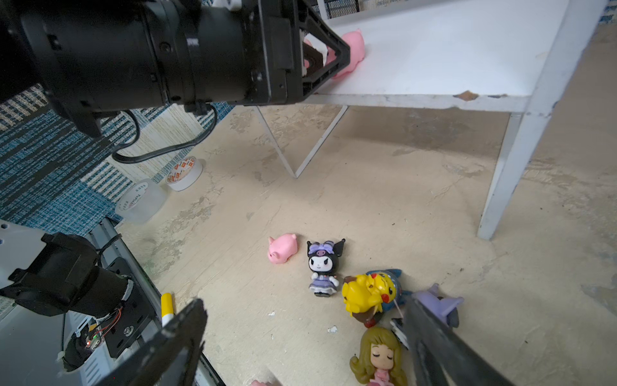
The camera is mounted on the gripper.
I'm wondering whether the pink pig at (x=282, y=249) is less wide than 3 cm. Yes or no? No.
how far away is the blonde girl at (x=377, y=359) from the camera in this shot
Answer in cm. About 18.6 cm.
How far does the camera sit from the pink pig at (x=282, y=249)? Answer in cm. About 29.8 cm.
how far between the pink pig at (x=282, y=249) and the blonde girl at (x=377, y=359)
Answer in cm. About 15.7 cm.
